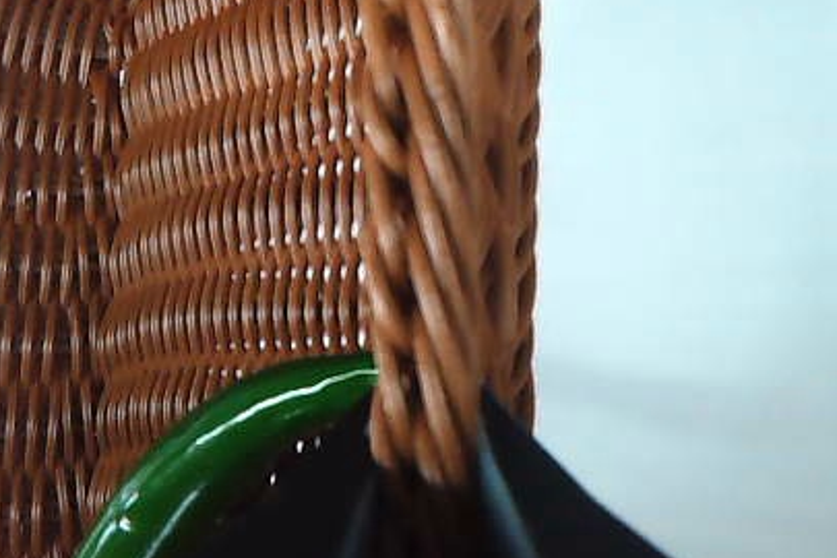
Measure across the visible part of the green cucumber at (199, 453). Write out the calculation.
Physical size ≈ 1.8 cm
Edge pixels: (177, 427), (236, 496)
Size in the image = √((236 − 177)² + (496 − 427)²) = 91 px
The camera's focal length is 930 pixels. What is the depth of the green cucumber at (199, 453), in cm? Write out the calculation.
Distance = focal length × physical size ÷ size in the image = 930 × 1.8 ÷ 91 = 18.4 cm
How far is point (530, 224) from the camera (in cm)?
14.1
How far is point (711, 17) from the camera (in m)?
0.340
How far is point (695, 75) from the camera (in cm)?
33.6
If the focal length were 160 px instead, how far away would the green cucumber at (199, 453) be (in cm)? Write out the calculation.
Distance = focal length × physical size ÷ size in the image = 160 × 1.8 ÷ 91 = 3.2 cm
